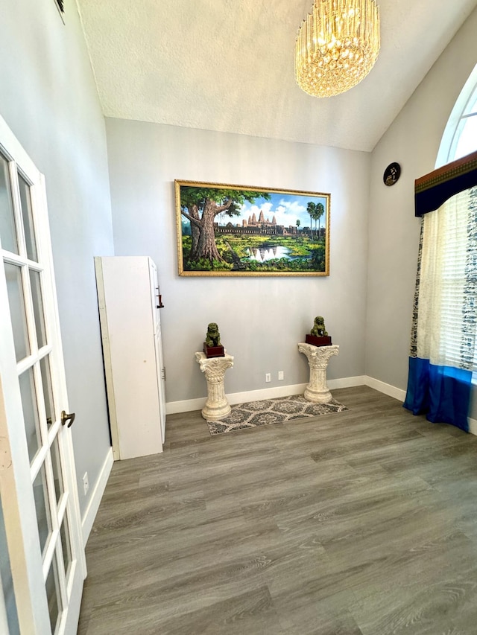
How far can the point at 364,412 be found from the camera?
2773 millimetres

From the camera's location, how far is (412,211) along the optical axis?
9.10 feet

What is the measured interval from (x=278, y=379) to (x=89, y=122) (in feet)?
10.4

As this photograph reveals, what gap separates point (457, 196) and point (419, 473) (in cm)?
246

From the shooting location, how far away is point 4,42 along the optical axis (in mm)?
884

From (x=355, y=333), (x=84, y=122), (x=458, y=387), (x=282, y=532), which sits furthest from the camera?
(x=355, y=333)

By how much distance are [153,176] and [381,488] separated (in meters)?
3.42

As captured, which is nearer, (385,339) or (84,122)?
(84,122)

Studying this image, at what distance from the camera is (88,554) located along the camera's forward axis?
52.1 inches

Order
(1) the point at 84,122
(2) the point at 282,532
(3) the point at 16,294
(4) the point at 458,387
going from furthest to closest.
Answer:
(4) the point at 458,387 → (1) the point at 84,122 → (2) the point at 282,532 → (3) the point at 16,294

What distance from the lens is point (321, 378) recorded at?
308 centimetres

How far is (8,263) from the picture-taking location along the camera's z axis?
768mm

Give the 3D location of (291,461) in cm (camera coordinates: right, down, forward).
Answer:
(44, 119, 202)

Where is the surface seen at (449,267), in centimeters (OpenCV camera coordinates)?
(209, -50, 243)

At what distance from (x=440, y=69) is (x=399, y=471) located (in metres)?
3.76

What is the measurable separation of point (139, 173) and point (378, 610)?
11.7 feet

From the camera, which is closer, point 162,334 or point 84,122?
point 84,122

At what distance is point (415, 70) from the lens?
2.50 metres

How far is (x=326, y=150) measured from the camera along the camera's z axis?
3064 mm

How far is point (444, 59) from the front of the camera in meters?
2.38

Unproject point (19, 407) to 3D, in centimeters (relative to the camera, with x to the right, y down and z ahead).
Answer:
(-58, 24, 64)

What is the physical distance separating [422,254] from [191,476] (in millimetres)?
3085
